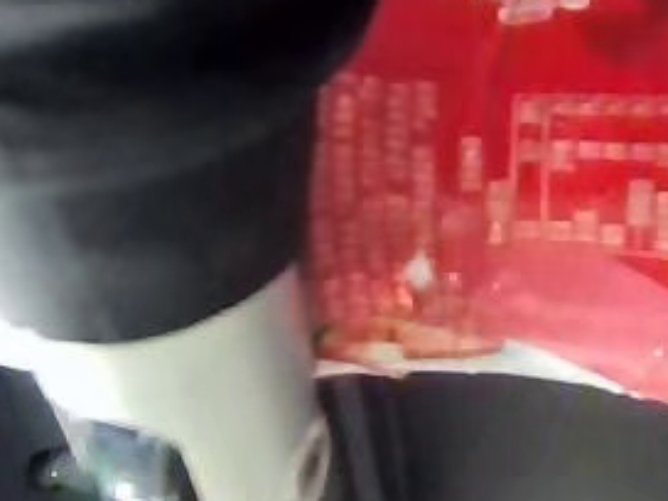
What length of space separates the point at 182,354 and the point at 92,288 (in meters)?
0.011

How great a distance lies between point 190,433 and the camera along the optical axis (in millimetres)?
79

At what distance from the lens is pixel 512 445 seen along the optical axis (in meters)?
0.636

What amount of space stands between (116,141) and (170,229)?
0.010 m

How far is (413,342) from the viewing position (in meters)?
0.096

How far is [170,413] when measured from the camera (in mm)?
77

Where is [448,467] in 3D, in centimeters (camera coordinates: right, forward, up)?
(9.9, 65.7, -18.3)

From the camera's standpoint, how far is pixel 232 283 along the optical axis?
71 mm

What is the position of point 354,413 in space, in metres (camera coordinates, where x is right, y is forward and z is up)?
(0.014, 0.469, -0.097)

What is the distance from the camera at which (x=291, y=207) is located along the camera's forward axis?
2.78 inches

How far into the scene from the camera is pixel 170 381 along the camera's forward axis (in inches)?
2.95

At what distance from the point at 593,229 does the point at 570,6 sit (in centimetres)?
2.8

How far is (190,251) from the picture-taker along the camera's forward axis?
0.218ft

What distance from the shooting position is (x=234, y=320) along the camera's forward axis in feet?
0.240

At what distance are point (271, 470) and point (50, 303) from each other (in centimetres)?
3.2

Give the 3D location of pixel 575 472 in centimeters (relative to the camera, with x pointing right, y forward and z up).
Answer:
(20.4, 63.7, -18.6)

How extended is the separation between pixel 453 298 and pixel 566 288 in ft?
0.045

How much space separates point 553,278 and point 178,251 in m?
0.045
